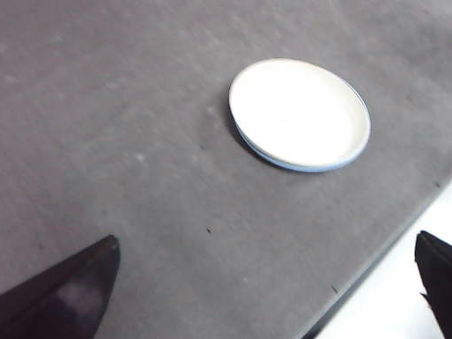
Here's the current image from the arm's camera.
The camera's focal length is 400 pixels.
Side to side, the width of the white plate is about 8.1 in.
